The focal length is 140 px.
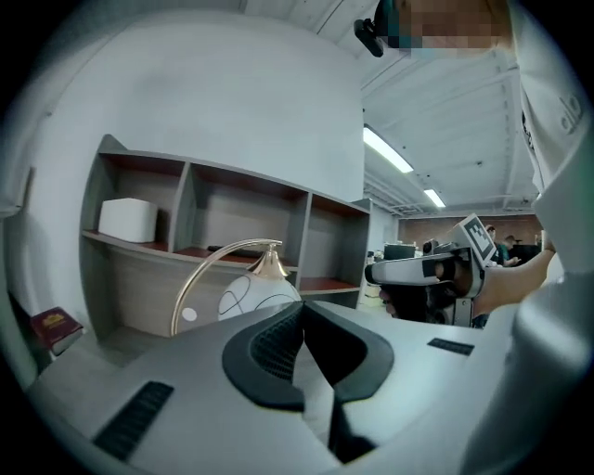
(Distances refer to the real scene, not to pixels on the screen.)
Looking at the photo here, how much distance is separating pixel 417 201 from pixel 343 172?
4420mm

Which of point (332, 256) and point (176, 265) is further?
point (332, 256)

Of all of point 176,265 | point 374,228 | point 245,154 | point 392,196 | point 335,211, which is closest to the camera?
point 176,265

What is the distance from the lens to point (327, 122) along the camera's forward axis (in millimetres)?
562

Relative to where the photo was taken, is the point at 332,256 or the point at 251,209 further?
the point at 332,256

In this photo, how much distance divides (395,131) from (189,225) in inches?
103.28

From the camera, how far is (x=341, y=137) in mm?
596

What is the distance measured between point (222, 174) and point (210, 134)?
8.58 inches

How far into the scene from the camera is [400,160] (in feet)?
5.413

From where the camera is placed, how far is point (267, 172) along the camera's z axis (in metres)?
0.465

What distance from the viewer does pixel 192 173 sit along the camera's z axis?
0.285 metres

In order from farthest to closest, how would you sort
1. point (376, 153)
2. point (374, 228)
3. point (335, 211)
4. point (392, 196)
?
1. point (374, 228)
2. point (392, 196)
3. point (376, 153)
4. point (335, 211)

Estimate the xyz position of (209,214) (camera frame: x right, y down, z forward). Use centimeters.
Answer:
(-28.0, -6.3, 39.5)

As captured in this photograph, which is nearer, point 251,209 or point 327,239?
point 251,209

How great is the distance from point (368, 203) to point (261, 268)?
0.470 metres

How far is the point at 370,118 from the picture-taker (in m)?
1.473

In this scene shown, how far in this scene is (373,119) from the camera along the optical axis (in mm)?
1473

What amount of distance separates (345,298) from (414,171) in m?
3.300

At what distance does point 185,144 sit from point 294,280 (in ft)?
1.857

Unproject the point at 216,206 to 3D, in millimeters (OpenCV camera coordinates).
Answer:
(-259, -90, 403)

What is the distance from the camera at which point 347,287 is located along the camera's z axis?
18.00 inches

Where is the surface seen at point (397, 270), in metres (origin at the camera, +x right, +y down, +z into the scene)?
(0.109, 0.039, 0.133)

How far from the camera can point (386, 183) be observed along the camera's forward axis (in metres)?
3.021
